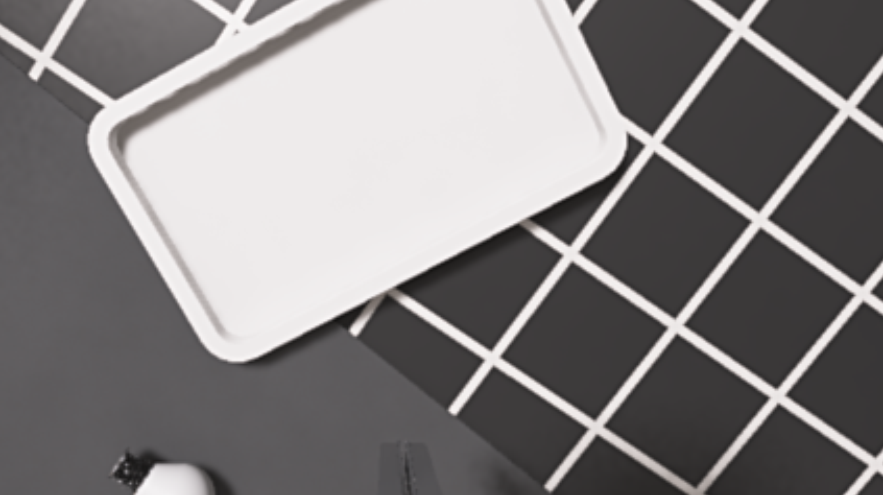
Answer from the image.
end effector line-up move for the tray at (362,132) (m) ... left 0.009, up 0.069
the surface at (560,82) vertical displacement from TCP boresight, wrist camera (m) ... up 0.087
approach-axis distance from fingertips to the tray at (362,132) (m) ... 0.084
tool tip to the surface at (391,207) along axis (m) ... 0.084
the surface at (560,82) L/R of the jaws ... right
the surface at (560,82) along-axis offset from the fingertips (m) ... 0.083
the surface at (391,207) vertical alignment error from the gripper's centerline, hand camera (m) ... up 0.042
